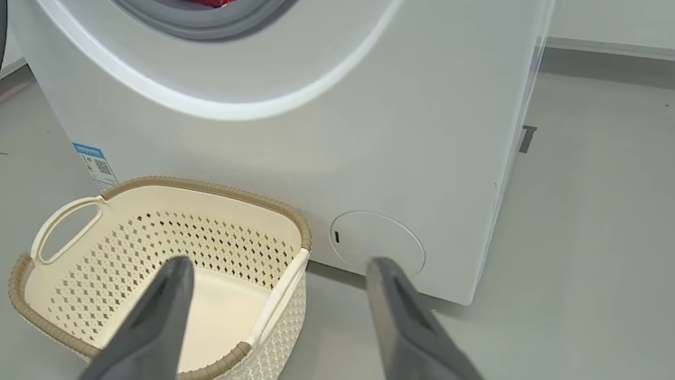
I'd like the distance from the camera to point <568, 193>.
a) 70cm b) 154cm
a
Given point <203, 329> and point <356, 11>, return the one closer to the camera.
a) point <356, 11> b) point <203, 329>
a
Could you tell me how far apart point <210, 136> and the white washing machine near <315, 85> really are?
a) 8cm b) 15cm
b
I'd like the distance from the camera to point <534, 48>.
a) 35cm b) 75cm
a
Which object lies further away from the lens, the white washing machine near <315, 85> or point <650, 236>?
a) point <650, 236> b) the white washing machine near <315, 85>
a
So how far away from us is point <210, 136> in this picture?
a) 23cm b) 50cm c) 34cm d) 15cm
b
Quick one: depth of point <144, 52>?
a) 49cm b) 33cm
a
